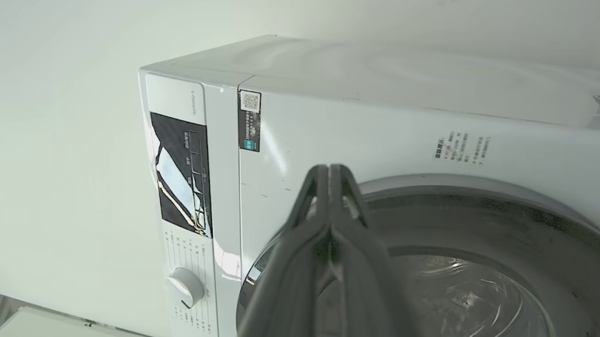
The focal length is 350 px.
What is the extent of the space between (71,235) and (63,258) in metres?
0.138

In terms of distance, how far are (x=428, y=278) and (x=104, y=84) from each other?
3.399 feet

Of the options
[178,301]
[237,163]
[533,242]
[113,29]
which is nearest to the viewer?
[533,242]

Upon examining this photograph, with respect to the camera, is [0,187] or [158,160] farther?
[0,187]

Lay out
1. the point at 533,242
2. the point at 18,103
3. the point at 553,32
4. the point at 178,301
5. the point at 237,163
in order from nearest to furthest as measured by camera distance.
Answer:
the point at 533,242 → the point at 237,163 → the point at 178,301 → the point at 553,32 → the point at 18,103

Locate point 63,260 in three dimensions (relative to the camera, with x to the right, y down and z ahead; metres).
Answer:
(-0.908, 0.354, 1.402)

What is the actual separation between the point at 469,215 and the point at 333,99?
0.554 feet

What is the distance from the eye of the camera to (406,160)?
350 mm

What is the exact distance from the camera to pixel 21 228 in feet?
4.545

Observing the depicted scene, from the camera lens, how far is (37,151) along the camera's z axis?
1.218 metres

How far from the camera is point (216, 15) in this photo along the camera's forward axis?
917mm

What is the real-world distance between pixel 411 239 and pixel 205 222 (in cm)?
25.3

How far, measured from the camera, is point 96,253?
134.2 centimetres

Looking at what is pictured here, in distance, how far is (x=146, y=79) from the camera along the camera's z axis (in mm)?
406

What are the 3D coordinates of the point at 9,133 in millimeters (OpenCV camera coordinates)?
(-978, -120, 1219)

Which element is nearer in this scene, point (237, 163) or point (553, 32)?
point (237, 163)

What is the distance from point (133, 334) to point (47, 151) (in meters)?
0.778

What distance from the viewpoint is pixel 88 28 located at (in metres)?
1.009

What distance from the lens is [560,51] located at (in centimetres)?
75.8

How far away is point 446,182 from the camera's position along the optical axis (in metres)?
0.327

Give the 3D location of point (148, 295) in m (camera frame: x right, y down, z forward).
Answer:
(-0.567, 0.475, 1.369)

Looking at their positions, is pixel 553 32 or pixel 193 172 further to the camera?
pixel 553 32

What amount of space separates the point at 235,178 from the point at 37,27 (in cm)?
103.1
